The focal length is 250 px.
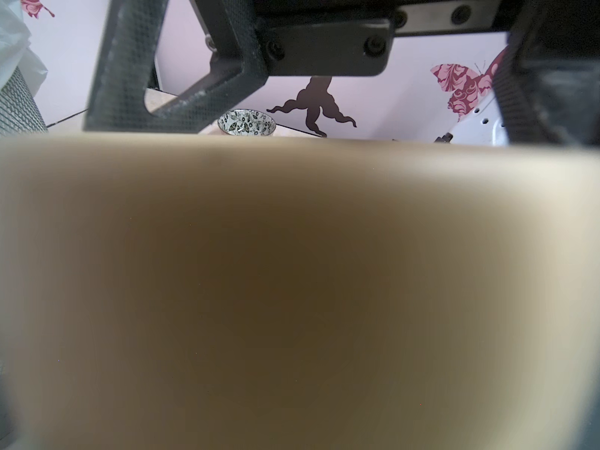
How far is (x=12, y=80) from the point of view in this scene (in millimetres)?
136

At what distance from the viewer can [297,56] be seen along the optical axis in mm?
88

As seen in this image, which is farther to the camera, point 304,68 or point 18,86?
point 18,86

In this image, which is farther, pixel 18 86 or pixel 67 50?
pixel 67 50

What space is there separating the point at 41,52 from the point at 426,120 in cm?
89.9

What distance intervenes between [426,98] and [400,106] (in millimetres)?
59

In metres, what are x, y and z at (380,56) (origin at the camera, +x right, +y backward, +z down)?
(0.026, -0.083, -0.052)

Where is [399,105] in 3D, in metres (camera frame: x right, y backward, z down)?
(0.253, -0.651, -0.288)

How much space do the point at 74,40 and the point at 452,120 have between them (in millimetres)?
931

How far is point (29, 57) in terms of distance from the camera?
0.16 m

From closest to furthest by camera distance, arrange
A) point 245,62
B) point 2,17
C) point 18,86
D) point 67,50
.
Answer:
1. point 245,62
2. point 2,17
3. point 18,86
4. point 67,50

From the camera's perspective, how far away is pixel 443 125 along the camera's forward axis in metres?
0.66

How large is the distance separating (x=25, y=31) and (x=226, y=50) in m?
0.17

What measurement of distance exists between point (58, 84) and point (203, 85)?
2.428 feet

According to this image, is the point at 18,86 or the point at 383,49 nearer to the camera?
the point at 383,49

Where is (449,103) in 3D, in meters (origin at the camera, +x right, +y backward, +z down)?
(0.363, -0.629, -0.280)

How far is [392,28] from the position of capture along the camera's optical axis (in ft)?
0.26

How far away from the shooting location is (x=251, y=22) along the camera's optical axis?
83 millimetres

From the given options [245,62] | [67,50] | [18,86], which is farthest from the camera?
[67,50]

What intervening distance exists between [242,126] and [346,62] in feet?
1.64

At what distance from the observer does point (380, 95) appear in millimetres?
645

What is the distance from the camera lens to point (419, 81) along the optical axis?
24.04 inches

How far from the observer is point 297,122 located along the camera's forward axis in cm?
72.4
